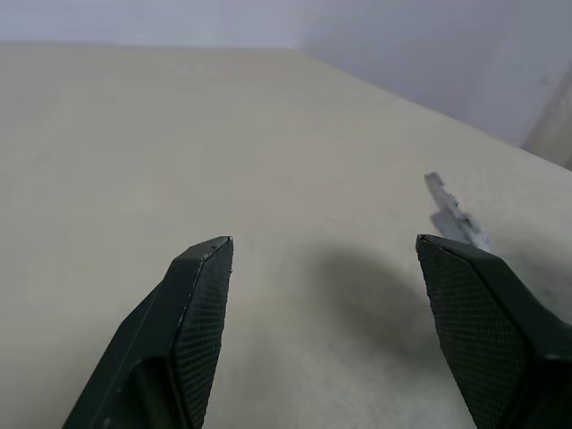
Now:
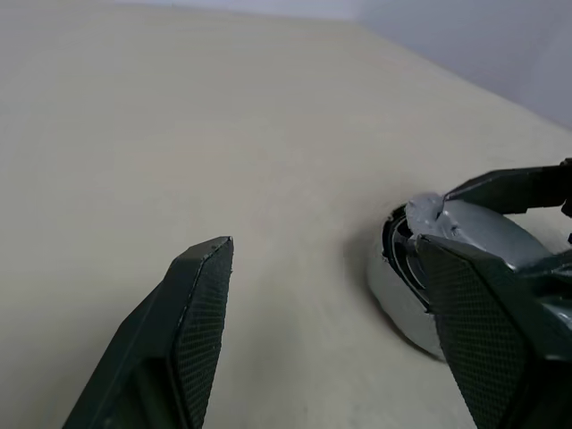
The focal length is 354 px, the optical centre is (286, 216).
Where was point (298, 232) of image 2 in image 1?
[277, 266]
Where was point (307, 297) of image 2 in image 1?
[286, 332]
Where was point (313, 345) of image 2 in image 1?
[291, 383]
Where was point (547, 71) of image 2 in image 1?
[515, 103]
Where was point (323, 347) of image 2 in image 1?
[301, 384]
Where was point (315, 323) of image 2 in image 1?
[293, 359]
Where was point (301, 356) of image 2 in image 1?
[280, 394]
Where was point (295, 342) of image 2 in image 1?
[274, 380]
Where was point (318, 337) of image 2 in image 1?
[297, 374]
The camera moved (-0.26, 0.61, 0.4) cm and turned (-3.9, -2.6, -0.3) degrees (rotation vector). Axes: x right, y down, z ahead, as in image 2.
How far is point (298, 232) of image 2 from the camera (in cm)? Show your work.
Match in image 1: (277, 266)
Lens distortion: small
Corrected for the turn = (277, 266) rotated by (3.9, 2.6, 0.3) degrees = (293, 242)
Shift in y = 242 - 232 = 10 px
Pixels from centre = 242 - 216 = 26 px
Depth = (focal length * move down - pixels from centre * move ahead) / shift = (354 * 0.61 - 26 * 0.4) / 10 = (215.94 - 10.4) / 10 = 205.54 / 10 = 20.6 cm
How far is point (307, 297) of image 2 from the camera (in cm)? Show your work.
Match in image 1: (286, 332)
Lens distortion: small
Corrected for the turn = (286, 332) rotated by (3.9, 2.6, 0.3) degrees = (301, 306)
Shift in y = 306 - 297 = 9 px, too small to triangulate
Estimated depth ~ 17.3 cm
